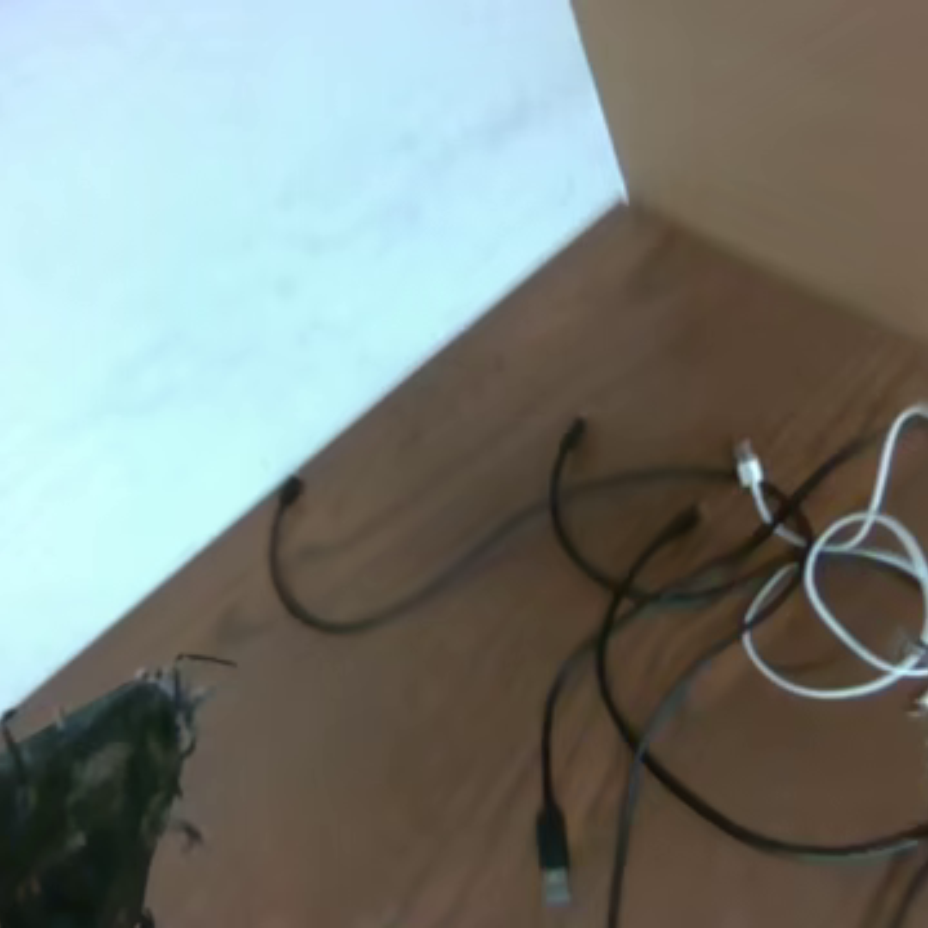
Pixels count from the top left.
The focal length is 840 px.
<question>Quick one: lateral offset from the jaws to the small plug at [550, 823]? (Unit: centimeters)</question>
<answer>right: 0.4 cm</answer>
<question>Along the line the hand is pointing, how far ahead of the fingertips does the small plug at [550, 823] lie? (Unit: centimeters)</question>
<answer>25.0 cm</answer>
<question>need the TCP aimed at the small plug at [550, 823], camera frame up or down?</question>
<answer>down</answer>
